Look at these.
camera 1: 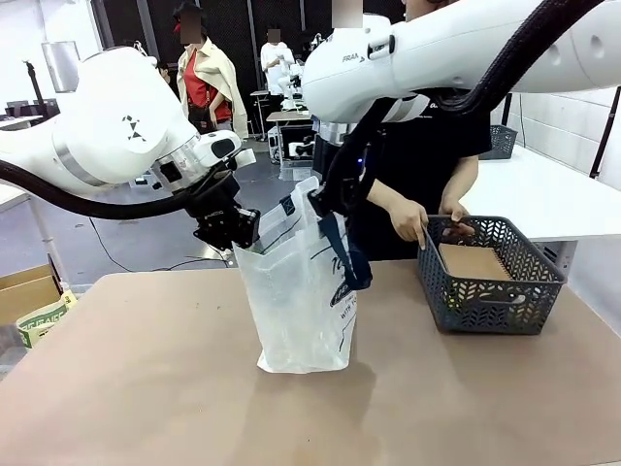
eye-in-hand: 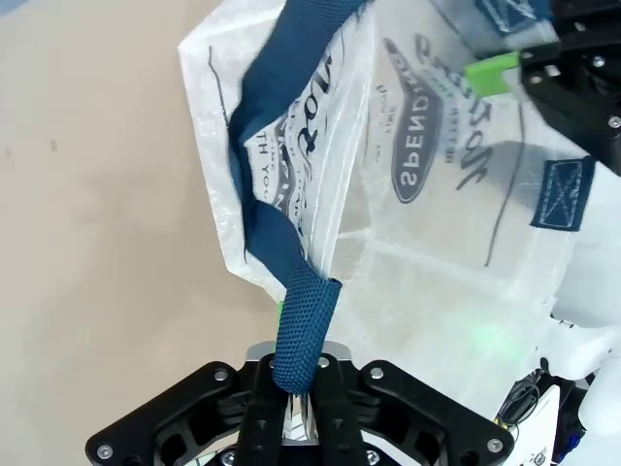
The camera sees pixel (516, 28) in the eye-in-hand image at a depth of 4.7 inches.
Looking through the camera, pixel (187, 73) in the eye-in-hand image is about 12.3 inches away.
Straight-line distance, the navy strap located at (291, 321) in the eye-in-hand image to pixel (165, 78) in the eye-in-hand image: 12.2 inches.
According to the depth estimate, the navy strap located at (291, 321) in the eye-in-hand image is 4.4 inches from the camera.
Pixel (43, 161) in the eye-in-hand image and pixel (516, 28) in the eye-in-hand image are 15.6 inches apart.
